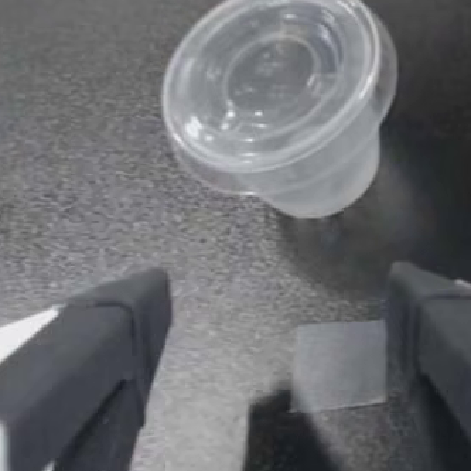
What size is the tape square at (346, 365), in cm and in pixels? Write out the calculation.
Physical size ≈ 1.9 cm
Edges: (291, 369), (386, 363)
Size in pixels = √((386 - 291)² + (369 - 363)²) = 95 px
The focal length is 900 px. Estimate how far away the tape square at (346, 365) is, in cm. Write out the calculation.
Distance = focal length · physical size / size in pixels = 900 · 1.9 / 95 = 18.0 cm
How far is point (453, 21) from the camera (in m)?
0.20
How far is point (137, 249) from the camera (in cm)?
20.3
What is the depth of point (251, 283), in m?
0.19
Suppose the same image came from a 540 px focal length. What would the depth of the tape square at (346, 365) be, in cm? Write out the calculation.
Distance = focal length · physical size / size in pixels = 540 · 1.9 / 95 = 10.8 cm
